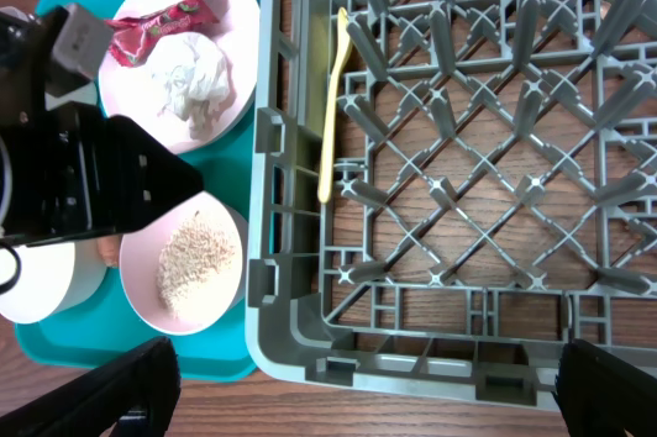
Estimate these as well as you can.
<question>Left or right: which direction should I push the crumpled white napkin at column 193, row 73 to widen its gap from the photo's centre line?
[A] left
[B] right</question>
<answer>[A] left</answer>
<question>If the camera rolled a half turn around its lens axis, which side of the image would the crumpled white napkin at column 193, row 73 be on, right or left?
[A] left
[B] right</question>
<answer>[B] right</answer>
<question>Suppose a robot must pull the plate at column 142, row 84, not push it, so it ends up further off-centre in the image. Which side of the plate at column 142, row 84 should the gripper hold, left or right?
[A] left
[B] right</question>
<answer>[A] left</answer>
<question>Would a gripper entering from the left border of the photo reach the plate at column 142, row 84 sooner than one entering from the right border?
[A] yes
[B] no</question>
<answer>[A] yes</answer>
